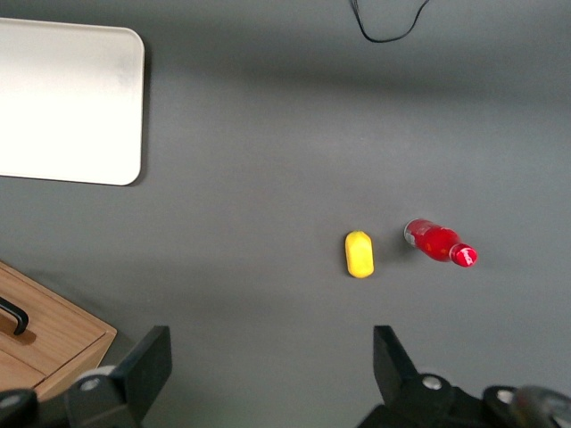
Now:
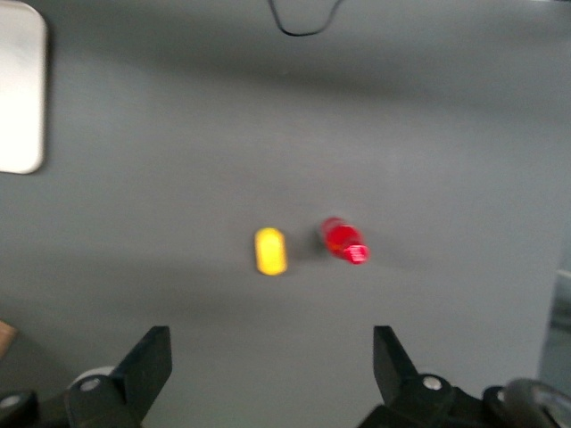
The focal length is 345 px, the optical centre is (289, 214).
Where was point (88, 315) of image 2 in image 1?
[183, 317]
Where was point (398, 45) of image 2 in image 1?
[483, 46]
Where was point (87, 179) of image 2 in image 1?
[182, 189]
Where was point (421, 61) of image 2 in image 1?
[507, 59]
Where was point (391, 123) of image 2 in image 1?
[476, 124]
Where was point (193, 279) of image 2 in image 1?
[282, 282]
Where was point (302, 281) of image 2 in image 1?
[389, 282]
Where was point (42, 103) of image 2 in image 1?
[141, 119]
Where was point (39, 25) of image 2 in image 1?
[138, 46]
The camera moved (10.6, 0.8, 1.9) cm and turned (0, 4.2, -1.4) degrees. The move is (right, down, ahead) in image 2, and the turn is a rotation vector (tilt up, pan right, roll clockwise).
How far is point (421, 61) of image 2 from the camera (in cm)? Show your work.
In image 1: (507, 59)
Lens distortion: small
Without the rotation = (507, 59) rotated by (0, -4.2, 1.4) degrees = (477, 70)
Disparity in x = 477 - 421 = 56 px
Pixels from centre = 477 - 289 = 188 px
Depth = (focal length × move right - pixels from centre × move ahead) / disparity = (345 × 10.6 - 188 × 1.9) / 56 = (3657 - 357.2) / 56 = 3299.8 / 56 = 58.9 cm
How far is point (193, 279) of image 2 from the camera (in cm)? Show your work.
In image 1: (282, 282)
Lens distortion: small
Without the rotation = (282, 282) rotated by (0, -4.2, 1.4) degrees = (255, 282)
Disparity in x = 255 - 193 = 62 px
Pixels from centre = 255 - 289 = -34 px
Depth = (focal length × move right - pixels from centre × move ahead) / disparity = (345 × 10.6 - (-34) × 1.9) / 62 = (3657 - (-64.6)) / 62 = 3721.6 / 62 = 60.0 cm
